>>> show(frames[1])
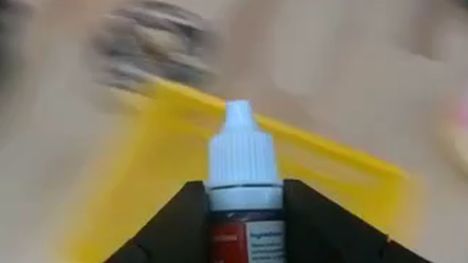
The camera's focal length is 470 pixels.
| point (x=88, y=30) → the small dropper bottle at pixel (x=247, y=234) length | 28.8 cm |
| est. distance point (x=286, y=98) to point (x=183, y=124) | 9.4 cm |
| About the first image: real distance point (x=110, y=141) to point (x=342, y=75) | 17.7 cm |
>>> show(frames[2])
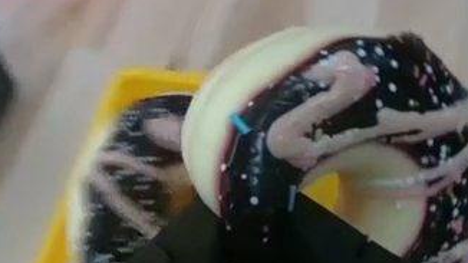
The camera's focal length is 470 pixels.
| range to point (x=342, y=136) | 8.9 cm |
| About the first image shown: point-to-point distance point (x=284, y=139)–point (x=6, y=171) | 17.2 cm |
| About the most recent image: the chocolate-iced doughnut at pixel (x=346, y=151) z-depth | 9.2 cm |
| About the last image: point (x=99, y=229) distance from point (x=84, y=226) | 0.6 cm |
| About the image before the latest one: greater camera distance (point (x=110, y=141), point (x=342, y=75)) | Point (x=342, y=75) |
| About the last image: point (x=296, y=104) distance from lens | 8.6 cm |
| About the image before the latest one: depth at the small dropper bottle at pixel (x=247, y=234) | 9.2 cm |
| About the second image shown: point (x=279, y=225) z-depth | 8.7 cm |
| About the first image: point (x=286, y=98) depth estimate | 33.6 cm |
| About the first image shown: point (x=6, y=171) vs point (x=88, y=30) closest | Point (x=6, y=171) |
